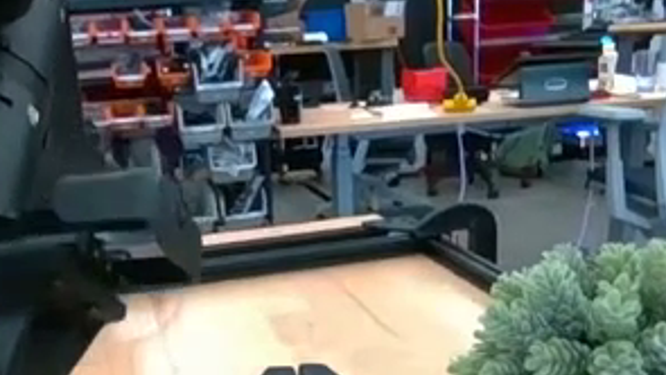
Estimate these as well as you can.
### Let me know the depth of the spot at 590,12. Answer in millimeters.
About 4191 millimeters.

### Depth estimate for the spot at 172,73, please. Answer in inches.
It's 85.5 inches away.

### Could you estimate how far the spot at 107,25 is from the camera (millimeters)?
That's 2132 millimeters.

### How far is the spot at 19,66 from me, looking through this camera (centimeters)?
It's about 25.8 centimeters away.

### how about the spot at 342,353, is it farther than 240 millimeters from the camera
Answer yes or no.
Yes.

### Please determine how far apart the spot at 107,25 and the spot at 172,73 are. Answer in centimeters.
They're about 23.4 centimeters apart.

